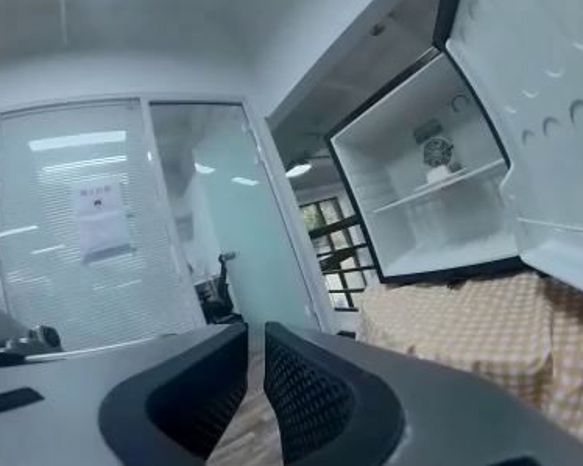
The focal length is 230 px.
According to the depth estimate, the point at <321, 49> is 5 ft from the camera.
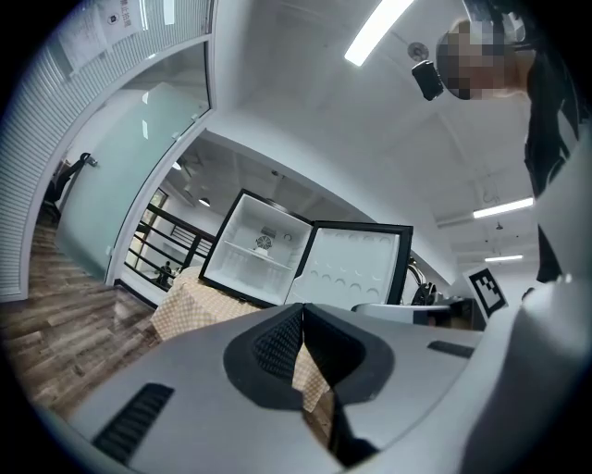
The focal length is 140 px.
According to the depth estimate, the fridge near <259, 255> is 2 ft from the camera.
